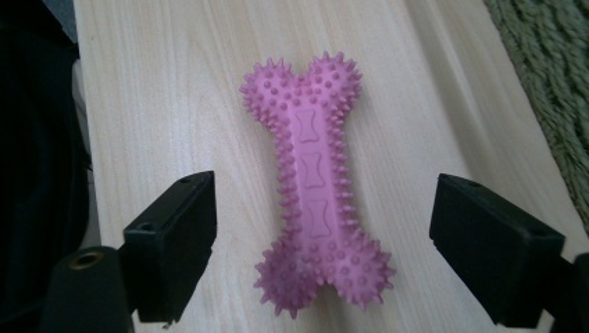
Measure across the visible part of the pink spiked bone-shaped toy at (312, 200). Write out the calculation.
Physical size ≈ 9.3 cm
Endpoints: (296, 77), (324, 282)
Apparent size = √((324 − 296)² + (282 − 77)²) = 207 px
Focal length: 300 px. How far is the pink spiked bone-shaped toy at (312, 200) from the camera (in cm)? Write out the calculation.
Depth = focal length × physical size ÷ apparent size = 300 × 9.3 ÷ 207 = 13.5 cm
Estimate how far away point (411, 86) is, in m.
0.17
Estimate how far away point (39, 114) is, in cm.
23.9
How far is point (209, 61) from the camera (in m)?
0.18
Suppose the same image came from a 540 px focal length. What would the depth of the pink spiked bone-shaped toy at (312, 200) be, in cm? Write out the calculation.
Depth = focal length × physical size ÷ apparent size = 540 × 9.3 ÷ 207 = 24.3 cm
